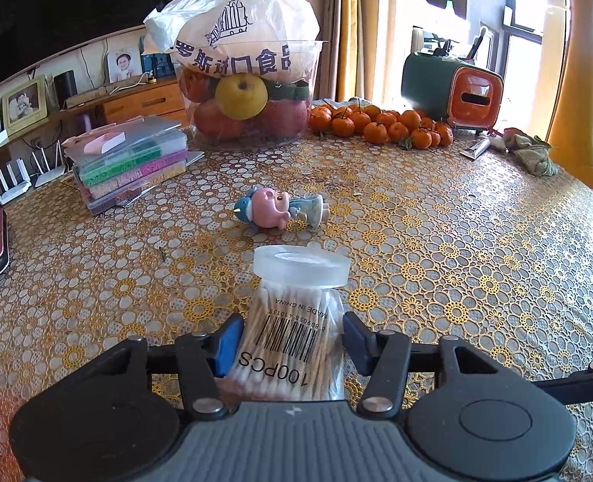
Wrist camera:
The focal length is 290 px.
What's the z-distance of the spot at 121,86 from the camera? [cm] The depth is 112.2 centimetres.
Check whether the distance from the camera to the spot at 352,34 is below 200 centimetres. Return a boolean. true
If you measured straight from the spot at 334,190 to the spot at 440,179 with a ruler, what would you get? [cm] My estimate is 14.6 centimetres.
